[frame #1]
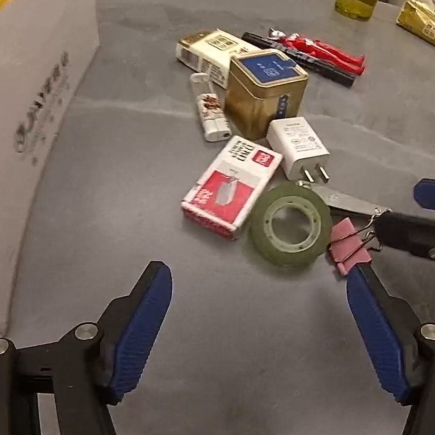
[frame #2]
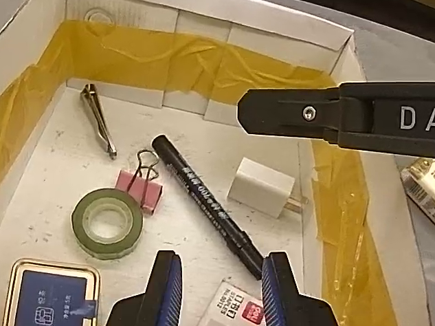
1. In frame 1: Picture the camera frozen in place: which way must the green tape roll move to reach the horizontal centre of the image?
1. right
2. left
2
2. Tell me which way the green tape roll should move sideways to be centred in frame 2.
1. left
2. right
2
